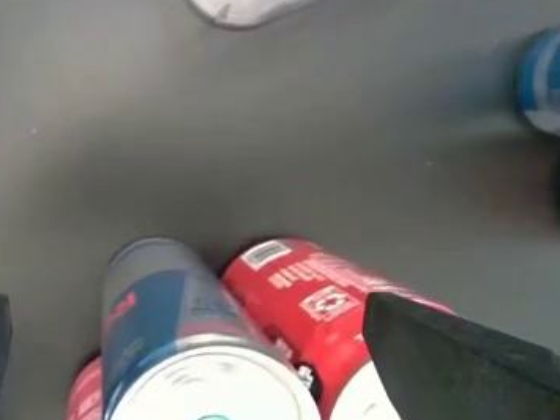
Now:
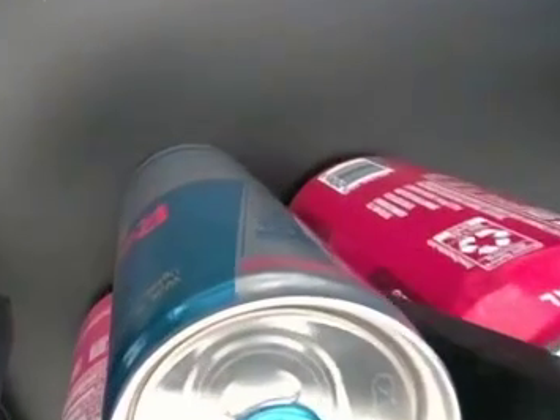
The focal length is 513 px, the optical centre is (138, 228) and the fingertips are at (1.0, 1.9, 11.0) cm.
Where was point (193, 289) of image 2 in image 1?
[152, 348]
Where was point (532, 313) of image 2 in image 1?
[350, 348]
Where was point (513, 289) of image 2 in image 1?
[341, 334]
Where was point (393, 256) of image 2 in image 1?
[278, 314]
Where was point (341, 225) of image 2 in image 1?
[251, 292]
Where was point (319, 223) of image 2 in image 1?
[239, 291]
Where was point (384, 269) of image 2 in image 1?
[272, 323]
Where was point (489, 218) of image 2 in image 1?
[337, 286]
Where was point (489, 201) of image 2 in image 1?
[343, 273]
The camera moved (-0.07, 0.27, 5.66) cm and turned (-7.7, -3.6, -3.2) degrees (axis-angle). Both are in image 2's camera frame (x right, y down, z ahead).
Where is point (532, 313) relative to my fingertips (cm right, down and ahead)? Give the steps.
In image 1: (350, 348)
Lens distortion: small
Corrected for the turn = (350, 348) rotated by (7.7, 3.6, 3.2) degrees = (378, 292)
Disparity in x = 378 − 532 = -154 px
Pixels from centre = 378 − 138 = 240 px
Depth = (focal length × move right − pixels from centre × move ahead) ÷ disparity = (513 × (-0.07) − 240 × 5.66) ÷ (-154) = (-35.91 − 1358.4) ÷ (-154) = -1394.31 ÷ (-154) = 9.1 cm
Right of the camera = (x − centre x) × depth ÷ focal length = (532 − 138) × 9.1 ÷ 513 = 7.0 cm
Down from the camera = (y − centre y) × depth ÷ focal length = (313 − 228) × 9.1 ÷ 513 = 1.5 cm
From the fingertips = (right, down, depth) − fingertips = (7.0, 1.5, 9.1) − (1.0, 1.9, 11.0) = (6.0, -0.4, -1.9) cm
Between the fingers? no
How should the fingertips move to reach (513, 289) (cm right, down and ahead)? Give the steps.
In image 1: (341, 334)
Lens distortion: small
Corrected for the turn = (341, 334) rotated by (7.7, 3.6, 3.2) degrees = (370, 278)
Disparity in x = 370 − 513 = -143 px
Pixels from centre = 370 − 138 = 232 px
Depth = (focal length × move right − pixels from centre × move ahead) ÷ disparity = (513 × (-0.07) − 232 × 5.66) ÷ (-143) = (-35.91 − 1313.12) ÷ (-143) = -1349.03 ÷ (-143) = 9.4 cm
Right of the camera = (x − centre x) × depth ÷ focal length = (513 − 138) × 9.4 ÷ 513 = 6.9 cm
Down from the camera = (y − centre y) × depth ÷ focal length = (289 − 228) × 9.4 ÷ 513 = 1.1 cm
From the fingertips = (right, down, depth) − fingertips = (6.9, 1.1, 9.4) − (1.0, 1.9, 11.0) = (5.9, -0.8, -1.6) cm
Between the fingers? no
